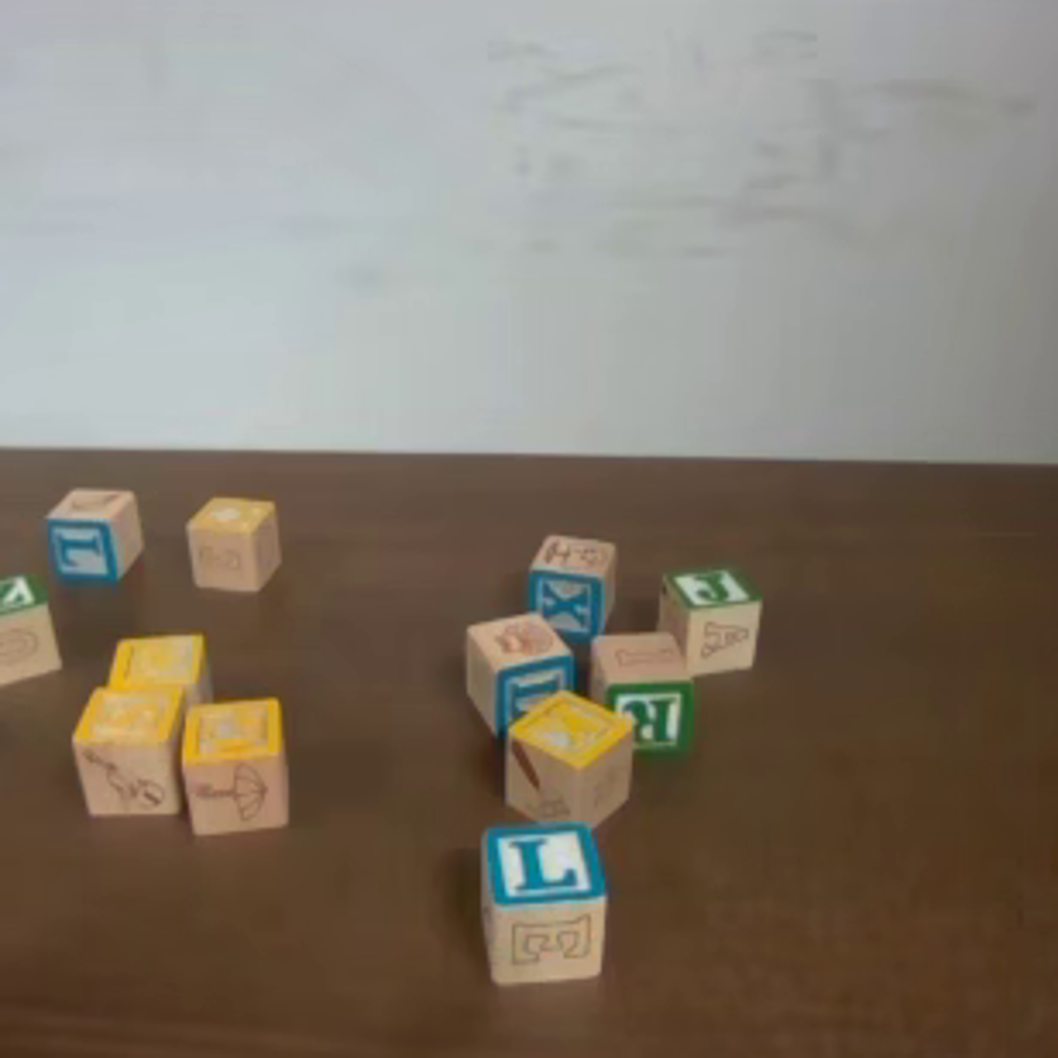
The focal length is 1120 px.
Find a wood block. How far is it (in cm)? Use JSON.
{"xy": [132, 719], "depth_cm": 36.3}
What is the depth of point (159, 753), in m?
0.357
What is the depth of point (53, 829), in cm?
36.3
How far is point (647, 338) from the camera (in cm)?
59.6
